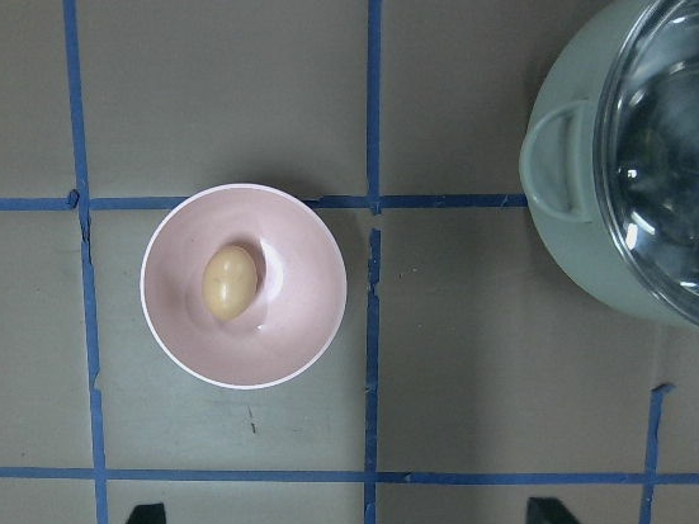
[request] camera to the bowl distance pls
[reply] Roughly 47.0cm.
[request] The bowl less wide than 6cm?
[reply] No.
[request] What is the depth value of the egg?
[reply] Roughly 44.5cm.
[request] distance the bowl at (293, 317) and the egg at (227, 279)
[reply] Roughly 6.3cm.
